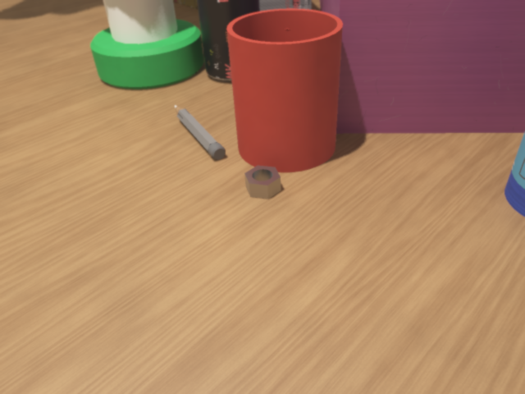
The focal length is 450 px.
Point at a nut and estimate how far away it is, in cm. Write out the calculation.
Location: (265, 186)
Edges: (245, 183), (280, 181)
Size in the image = √((280 - 245)² + (183 - 181)²) = 35 px
Actual size ≈ 2.1 cm
Depth = focal length × actual size / size in the image = 450 × 2.1 / 35 = 27.0 cm
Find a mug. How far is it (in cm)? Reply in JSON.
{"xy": [285, 86], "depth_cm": 24.9}
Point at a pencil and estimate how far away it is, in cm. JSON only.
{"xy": [201, 134], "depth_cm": 31.0}
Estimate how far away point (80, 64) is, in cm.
45.7
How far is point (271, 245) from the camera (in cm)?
23.2
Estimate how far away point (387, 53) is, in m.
0.283
